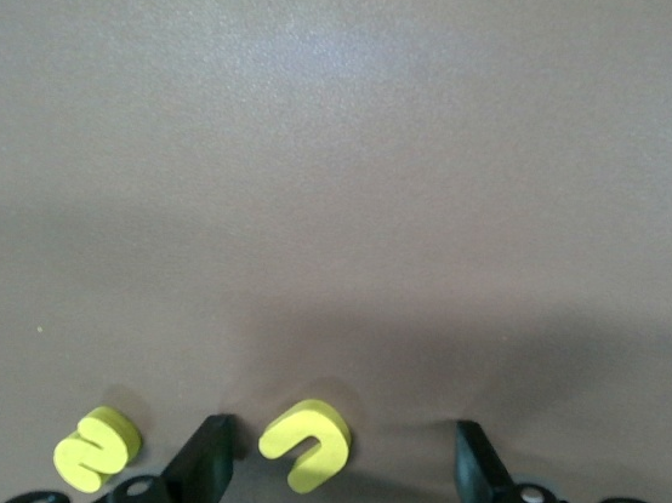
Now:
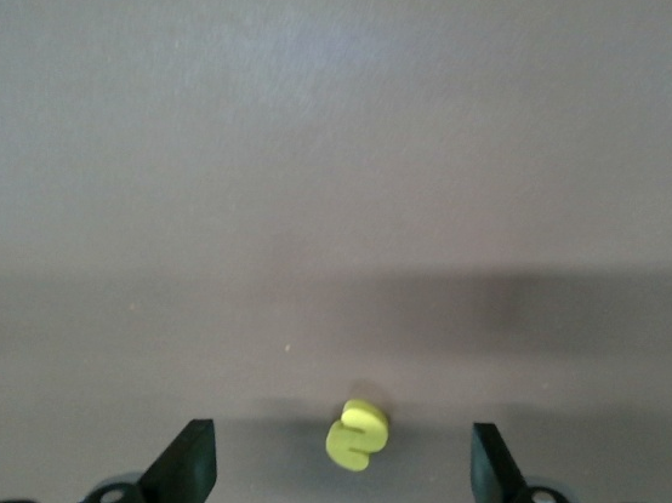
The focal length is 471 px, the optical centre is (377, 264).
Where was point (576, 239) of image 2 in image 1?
[384, 281]
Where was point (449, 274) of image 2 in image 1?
[236, 288]
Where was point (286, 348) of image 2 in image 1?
[39, 331]
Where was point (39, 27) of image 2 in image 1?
out of view
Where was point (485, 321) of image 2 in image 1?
[268, 352]
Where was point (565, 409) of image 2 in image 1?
[340, 471]
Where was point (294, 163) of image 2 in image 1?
[85, 118]
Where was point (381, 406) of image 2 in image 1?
[135, 423]
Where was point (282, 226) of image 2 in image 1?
[58, 188]
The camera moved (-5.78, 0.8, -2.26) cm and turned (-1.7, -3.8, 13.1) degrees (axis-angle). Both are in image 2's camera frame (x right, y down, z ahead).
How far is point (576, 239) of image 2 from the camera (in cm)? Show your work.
Same point in image 1: (384, 281)
Lens distortion: small
With the camera's turn undone = (384, 281) rotated by (1.7, 3.8, -13.1) degrees = (417, 262)
Shift in x = 417 − 576 = -159 px
Pixels from centre = 417 − 377 = 40 px
Depth = (focal length × move right − pixels from centre × move ahead) ÷ shift = (471 × (-5.78) − 40 × (-2.26)) ÷ (-159) = (-2722.38 − (-90.4)) ÷ (-159) = -2631.98 ÷ (-159) = 16.6 cm
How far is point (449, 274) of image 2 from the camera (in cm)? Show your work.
Same point in image 1: (236, 288)
Lens distortion: small
With the camera's turn undone = (236, 288) rotated by (1.7, 3.8, -13.1) degrees = (277, 301)
Shift in x = 277 − 449 = -172 px
Pixels from centre = 277 − 377 = -100 px
Depth = (focal length × move right − pixels from centre × move ahead) ÷ shift = (471 × (-5.78) − (-100) × (-2.26)) ÷ (-172) = (-2722.38 − 226) ÷ (-172) = -2948.38 ÷ (-172) = 17.1 cm
